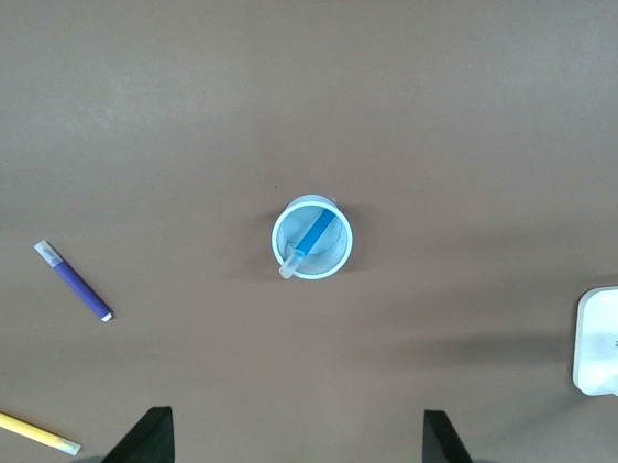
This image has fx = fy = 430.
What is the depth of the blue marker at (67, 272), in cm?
55.9
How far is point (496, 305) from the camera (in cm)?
61.3
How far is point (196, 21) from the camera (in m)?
0.500
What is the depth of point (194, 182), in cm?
55.0
